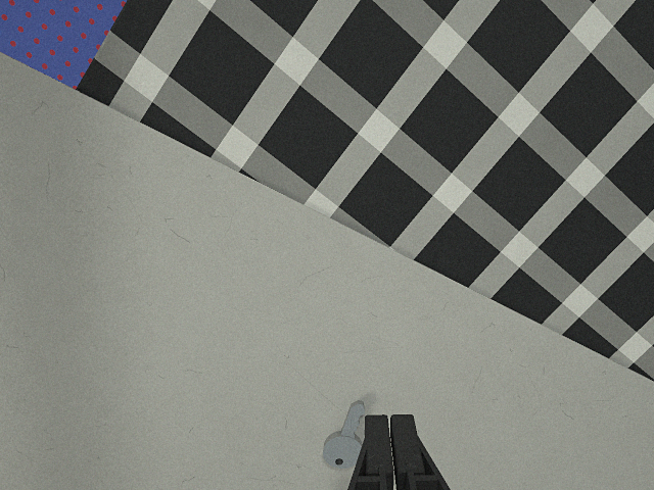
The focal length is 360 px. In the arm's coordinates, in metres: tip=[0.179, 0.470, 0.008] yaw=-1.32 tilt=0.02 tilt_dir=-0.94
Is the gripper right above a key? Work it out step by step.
Key: at (344, 440)
Going straight down, the gripper lands at: (377, 341)
Gap right in the image ≈ -0.016 m
Gap up in the image ≈ -0.052 m
Image right, in the arm's axes = (cos(yaw), sin(yaw)) = (cos(-1.32), sin(-1.32)) = (0.248, -0.969)
Image up, in the arm's axes = (-sin(yaw), cos(yaw)) = (0.969, 0.248)
Move = gap right × image right + gap up × image up = -0.016 × (0.248, -0.969) + (-0.052) × (0.969, 0.248) = (-0.054, 0.003) m
Target = tip + move = (0.179, 0.470) + (-0.054, 0.003) = (0.125, 0.473) m
Distance to move = √((-0.054)² + 0.003²) = 0.054 m
Lined up (within 0.02 m)? 0.054 ≥ 0.02, so no
